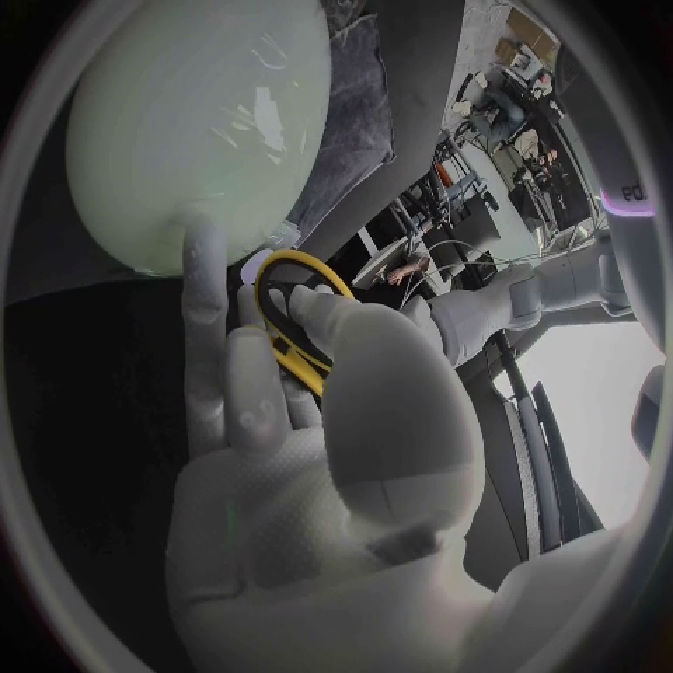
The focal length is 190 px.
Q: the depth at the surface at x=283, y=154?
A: Approx. 0.066m.
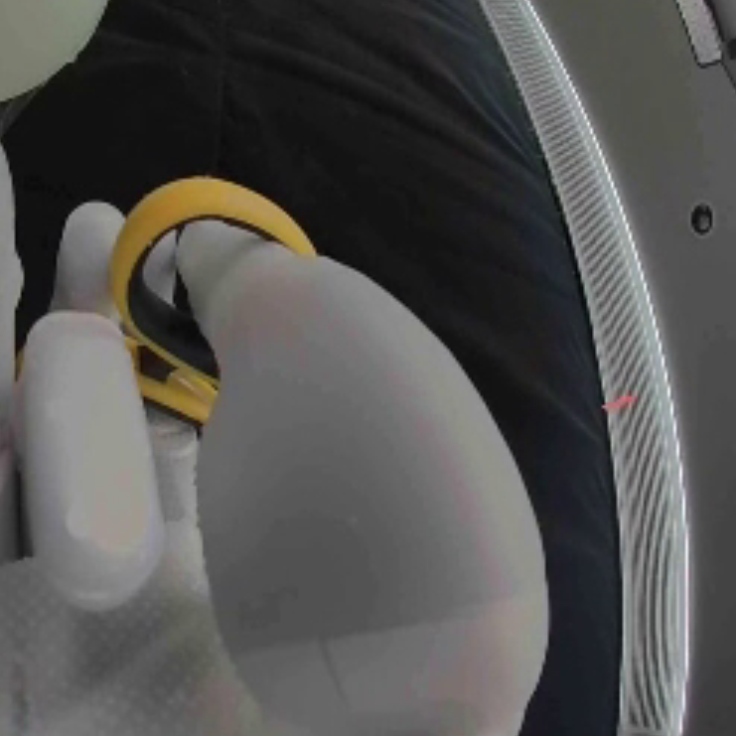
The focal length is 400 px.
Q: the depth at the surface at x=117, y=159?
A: Approx. 0.599m.
